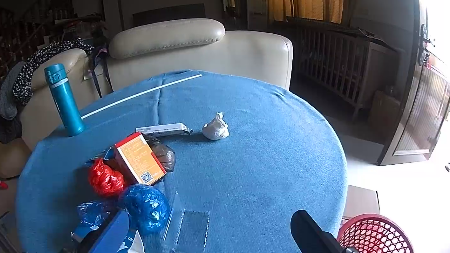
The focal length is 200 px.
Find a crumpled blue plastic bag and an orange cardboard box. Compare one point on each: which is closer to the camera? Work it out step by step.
Crumpled blue plastic bag: pixel (148, 208), depth ≈ 22.2 cm
Orange cardboard box: pixel (140, 162), depth ≈ 28.0 cm
Compare the depths: 22.2 < 28.0
Answer: crumpled blue plastic bag
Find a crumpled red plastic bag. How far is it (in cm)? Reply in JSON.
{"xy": [105, 178], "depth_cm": 24.5}
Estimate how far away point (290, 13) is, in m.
2.736
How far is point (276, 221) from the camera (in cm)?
25.2
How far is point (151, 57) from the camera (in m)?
0.758
